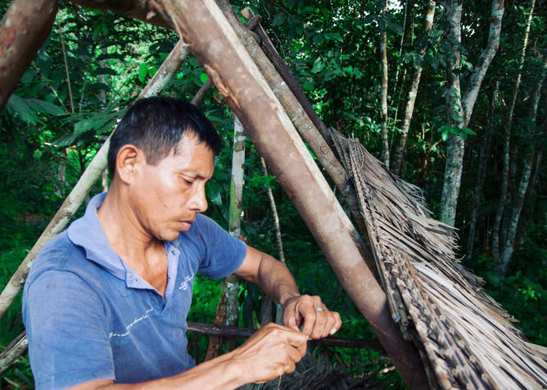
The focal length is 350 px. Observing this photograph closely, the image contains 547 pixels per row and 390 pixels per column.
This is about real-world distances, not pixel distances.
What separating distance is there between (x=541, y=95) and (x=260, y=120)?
585 centimetres

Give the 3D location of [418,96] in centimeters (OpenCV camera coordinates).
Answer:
(244, -166, 582)

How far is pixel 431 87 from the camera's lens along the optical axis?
17.4 feet

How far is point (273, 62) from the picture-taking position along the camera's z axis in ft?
6.37

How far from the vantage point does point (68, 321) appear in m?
0.88

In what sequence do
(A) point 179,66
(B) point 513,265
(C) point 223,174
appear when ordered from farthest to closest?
1. (B) point 513,265
2. (C) point 223,174
3. (A) point 179,66

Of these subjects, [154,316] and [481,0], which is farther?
[481,0]

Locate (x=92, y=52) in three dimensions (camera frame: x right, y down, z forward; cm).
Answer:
(-151, -119, 288)

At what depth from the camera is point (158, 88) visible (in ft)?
5.94

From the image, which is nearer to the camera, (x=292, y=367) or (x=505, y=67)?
(x=292, y=367)

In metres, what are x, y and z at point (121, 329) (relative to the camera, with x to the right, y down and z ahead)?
(-0.49, 0.43, 1.11)

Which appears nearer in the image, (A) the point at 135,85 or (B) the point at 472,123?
(A) the point at 135,85

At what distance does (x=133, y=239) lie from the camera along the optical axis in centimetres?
124

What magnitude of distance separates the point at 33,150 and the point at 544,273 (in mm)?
6159

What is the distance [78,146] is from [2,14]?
1.52 m

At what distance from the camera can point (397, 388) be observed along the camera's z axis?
298cm

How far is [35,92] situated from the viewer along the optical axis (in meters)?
2.34

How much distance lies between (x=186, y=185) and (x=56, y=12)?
2.10 feet

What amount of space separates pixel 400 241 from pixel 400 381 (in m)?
2.20

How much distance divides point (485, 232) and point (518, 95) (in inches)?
85.8

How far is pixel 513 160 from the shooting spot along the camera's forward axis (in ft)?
16.5

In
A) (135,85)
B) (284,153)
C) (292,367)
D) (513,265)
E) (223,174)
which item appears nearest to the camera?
(284,153)

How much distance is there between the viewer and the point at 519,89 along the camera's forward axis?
4.52 metres
